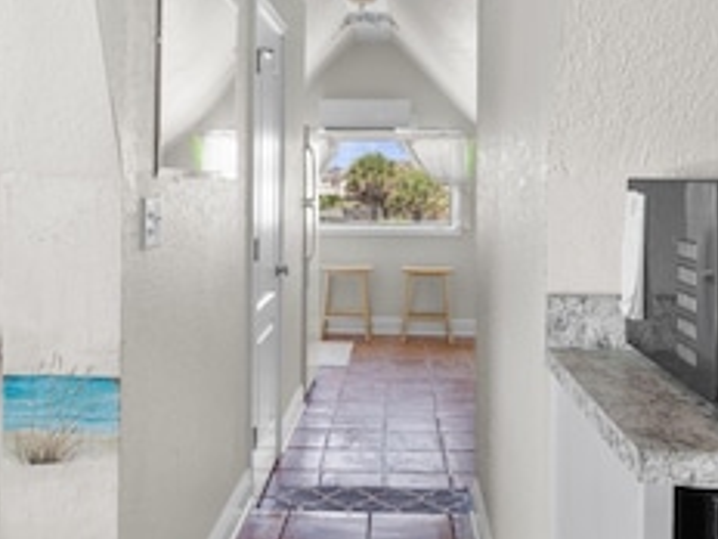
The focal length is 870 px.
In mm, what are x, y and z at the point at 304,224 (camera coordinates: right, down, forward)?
(-299, -274, 4871)

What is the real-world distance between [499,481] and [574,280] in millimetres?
1024

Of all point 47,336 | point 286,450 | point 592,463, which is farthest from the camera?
point 286,450

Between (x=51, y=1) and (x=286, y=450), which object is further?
(x=286, y=450)

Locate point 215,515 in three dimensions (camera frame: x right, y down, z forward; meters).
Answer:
(-0.47, 0.78, 2.98)

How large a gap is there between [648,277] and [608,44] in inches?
16.9

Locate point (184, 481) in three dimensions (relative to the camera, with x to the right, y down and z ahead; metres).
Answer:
(-0.49, 0.57, 2.54)

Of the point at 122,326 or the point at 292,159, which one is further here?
the point at 292,159

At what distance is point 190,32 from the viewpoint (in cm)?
241

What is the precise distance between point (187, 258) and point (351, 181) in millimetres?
5369

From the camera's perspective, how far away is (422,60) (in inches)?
275

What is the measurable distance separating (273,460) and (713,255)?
2.90 metres

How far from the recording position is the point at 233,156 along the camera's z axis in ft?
10.1

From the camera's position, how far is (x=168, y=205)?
2.19 meters

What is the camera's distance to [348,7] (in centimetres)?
585

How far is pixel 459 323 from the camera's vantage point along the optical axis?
7.53 m

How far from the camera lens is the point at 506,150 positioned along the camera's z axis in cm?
235

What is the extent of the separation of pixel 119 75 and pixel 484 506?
1950mm

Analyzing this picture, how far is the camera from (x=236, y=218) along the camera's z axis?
3.15 m

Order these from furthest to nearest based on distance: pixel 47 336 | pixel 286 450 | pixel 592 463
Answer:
pixel 286 450 > pixel 47 336 > pixel 592 463

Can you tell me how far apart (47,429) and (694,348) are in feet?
4.27

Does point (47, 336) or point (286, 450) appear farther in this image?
point (286, 450)

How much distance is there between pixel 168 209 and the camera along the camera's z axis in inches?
86.5
